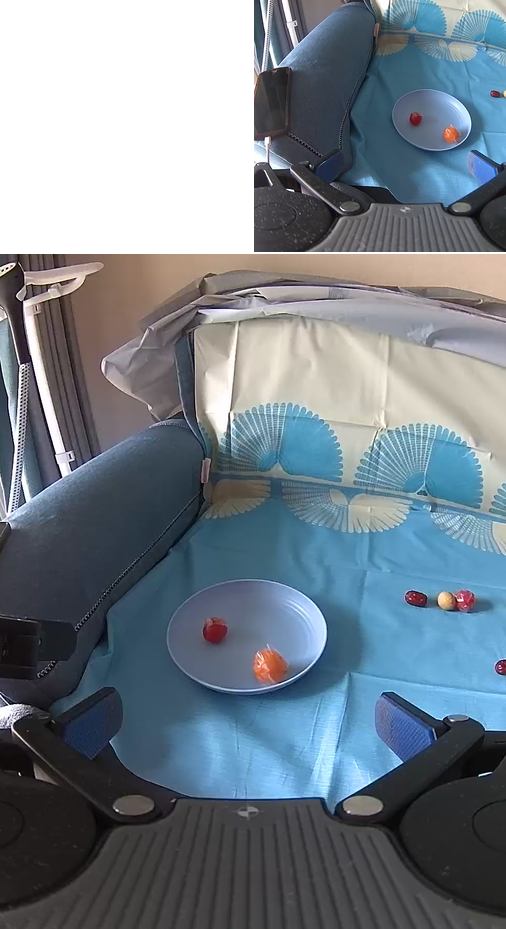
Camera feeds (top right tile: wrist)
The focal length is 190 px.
check: width of the wrapped orange fruit seen at x=451, y=134 < 2 cm? Write 1 for yes and 0 for no.
Answer: 0
check: width of the pale blue plate seen at x=438, y=104 < 10 cm? Write 1 for yes and 0 for no.
Answer: 0
Tell me how far into the scene the black phone seen at x=271, y=102 sits, measured from the camera. Report lengths in cm. Roughly is fine. Reply in plain English.
Answer: It's about 26 cm away.
Of the wrapped orange fruit seen at x=451, y=134 and the patterned cloth seen at x=463, y=12, which one is farther from the camera? Reply in plain English.
Answer: The patterned cloth is further away.
